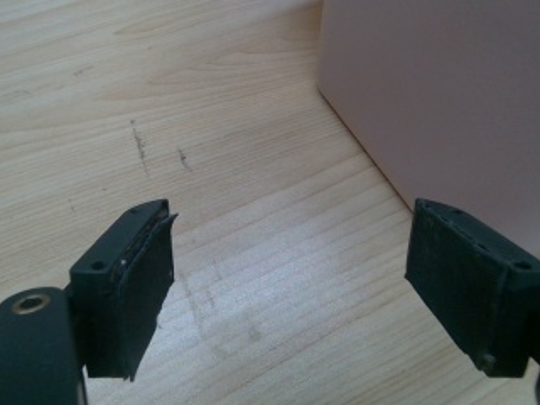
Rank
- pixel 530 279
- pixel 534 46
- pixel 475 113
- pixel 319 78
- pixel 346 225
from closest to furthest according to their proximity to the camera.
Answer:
pixel 530 279, pixel 534 46, pixel 475 113, pixel 346 225, pixel 319 78

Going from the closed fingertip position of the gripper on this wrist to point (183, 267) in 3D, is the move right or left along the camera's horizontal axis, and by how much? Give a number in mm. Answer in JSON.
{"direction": "left", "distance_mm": 47}

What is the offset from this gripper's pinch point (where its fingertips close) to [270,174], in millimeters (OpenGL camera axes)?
(-4, 23, -86)

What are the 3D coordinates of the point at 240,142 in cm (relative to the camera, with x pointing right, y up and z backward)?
(-1.7, 3.4, -20.9)

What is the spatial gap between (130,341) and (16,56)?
0.827ft

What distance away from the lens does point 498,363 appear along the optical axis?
74mm

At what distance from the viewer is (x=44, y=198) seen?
0.628 feet

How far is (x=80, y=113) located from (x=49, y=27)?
87mm

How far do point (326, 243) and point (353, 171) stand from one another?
0.045 metres

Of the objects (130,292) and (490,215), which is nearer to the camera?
(130,292)

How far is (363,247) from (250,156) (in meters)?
0.078

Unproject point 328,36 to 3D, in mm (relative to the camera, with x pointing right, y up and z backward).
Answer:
(30, 86, -191)

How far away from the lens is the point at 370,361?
0.521ft

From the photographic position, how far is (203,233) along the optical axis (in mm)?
184

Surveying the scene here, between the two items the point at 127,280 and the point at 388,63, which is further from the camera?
the point at 388,63

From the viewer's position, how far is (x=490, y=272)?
0.072 m

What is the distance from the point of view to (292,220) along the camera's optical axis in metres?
0.188

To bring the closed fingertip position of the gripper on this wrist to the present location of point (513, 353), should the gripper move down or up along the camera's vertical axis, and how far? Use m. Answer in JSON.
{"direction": "down", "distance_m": 0.022}

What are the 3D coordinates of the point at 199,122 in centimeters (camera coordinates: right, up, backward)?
(-4.2, 4.7, -21.5)

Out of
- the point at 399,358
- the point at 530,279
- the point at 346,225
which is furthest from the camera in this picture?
the point at 346,225

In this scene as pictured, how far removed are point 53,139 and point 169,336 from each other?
13.6 centimetres

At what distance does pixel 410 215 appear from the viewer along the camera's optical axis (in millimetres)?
190

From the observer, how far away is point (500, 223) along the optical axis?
0.138 metres

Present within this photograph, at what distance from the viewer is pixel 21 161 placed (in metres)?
0.201

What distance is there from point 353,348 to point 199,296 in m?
0.073

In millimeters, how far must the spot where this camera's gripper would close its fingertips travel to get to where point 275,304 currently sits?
68

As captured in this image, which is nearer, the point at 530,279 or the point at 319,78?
the point at 530,279
